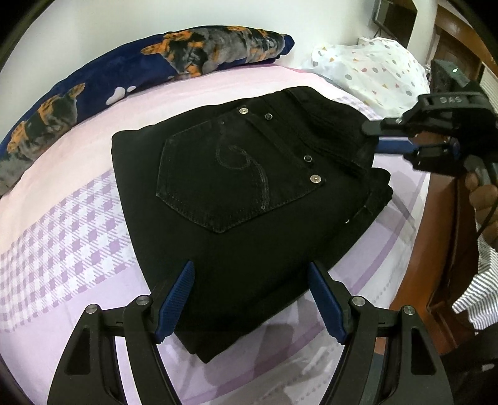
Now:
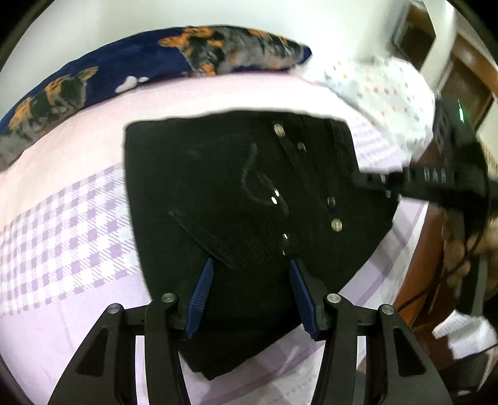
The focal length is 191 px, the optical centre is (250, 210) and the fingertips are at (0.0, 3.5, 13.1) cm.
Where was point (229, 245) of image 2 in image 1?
[220, 216]
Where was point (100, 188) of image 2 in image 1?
[98, 192]
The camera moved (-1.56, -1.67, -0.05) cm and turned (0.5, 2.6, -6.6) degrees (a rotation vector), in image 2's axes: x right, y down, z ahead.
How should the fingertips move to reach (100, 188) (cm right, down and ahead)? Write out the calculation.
Match in image 1: (98, 192)
Lens distortion: too large to triangulate
Estimated depth ≈ 16.8 cm
Right of the camera ≈ -17.1 cm
Down from the camera ≈ -2.5 cm
Offset = (right, down, depth) - fingertips = (-17.1, -2.5, 16.8) - (0.0, 3.5, 13.1) = (-17.1, -6.0, 3.7) cm
Would closing now pinch that exact spot? no
